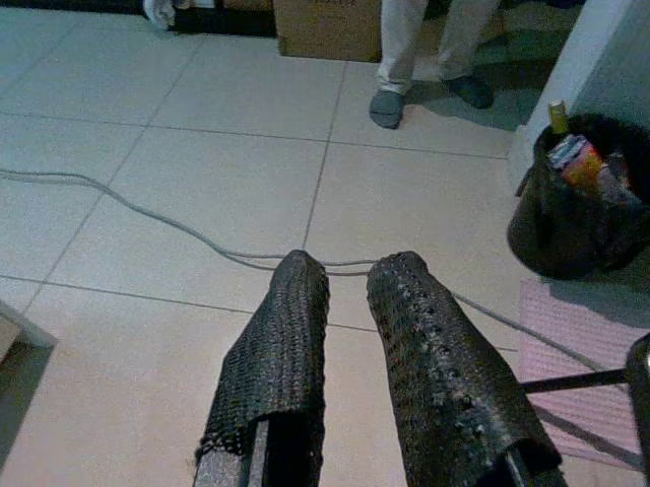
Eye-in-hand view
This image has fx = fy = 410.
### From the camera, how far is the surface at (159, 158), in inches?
around 43.5 in

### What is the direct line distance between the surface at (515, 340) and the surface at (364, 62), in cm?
around 94.9 cm

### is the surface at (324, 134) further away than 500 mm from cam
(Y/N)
Y

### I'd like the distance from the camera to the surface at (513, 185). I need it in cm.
around 104.4 cm

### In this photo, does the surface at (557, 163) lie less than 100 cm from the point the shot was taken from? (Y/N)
Y

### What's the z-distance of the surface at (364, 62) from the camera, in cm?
around 131.9 cm

